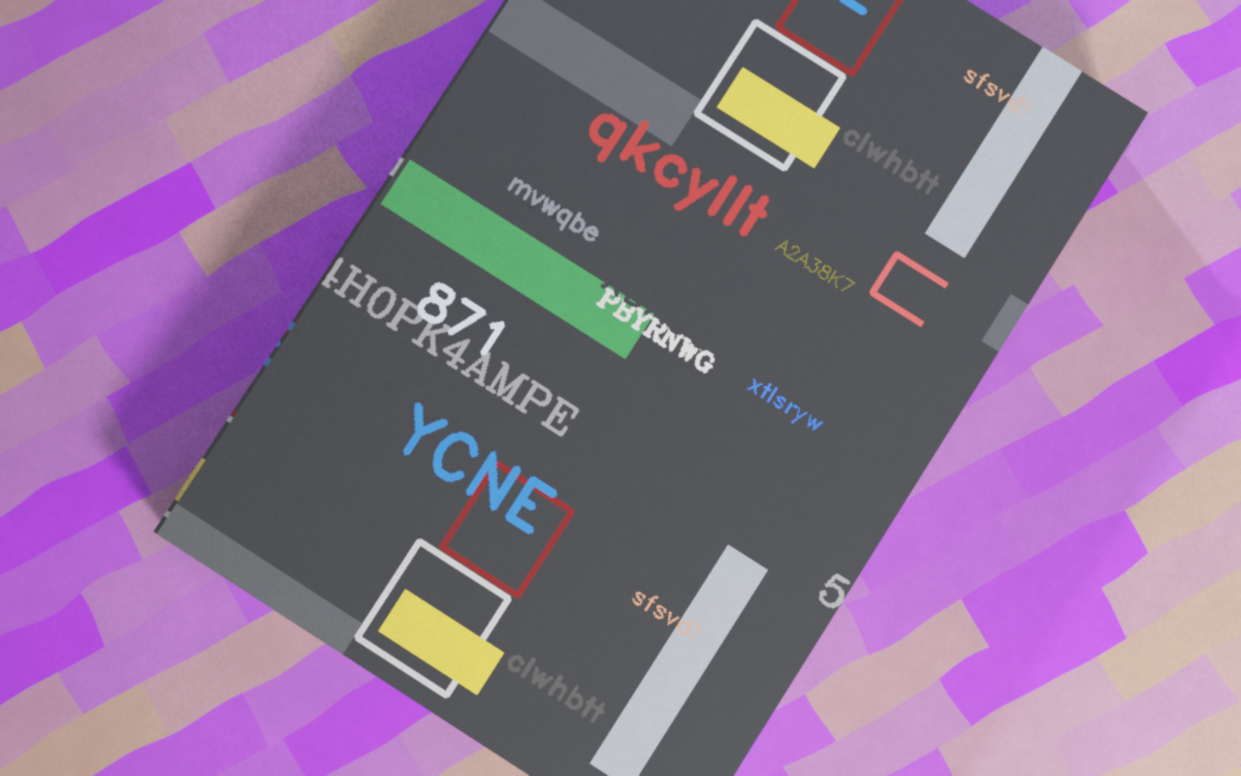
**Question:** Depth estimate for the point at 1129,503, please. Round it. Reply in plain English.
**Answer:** The point at 1129,503 is at a depth of 48 cm.

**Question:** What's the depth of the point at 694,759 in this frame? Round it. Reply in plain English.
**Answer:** The point at 694,759 is at a depth of 46 cm.

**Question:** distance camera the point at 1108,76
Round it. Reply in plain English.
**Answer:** From the lens, the point at 1108,76 is about 49 cm away.

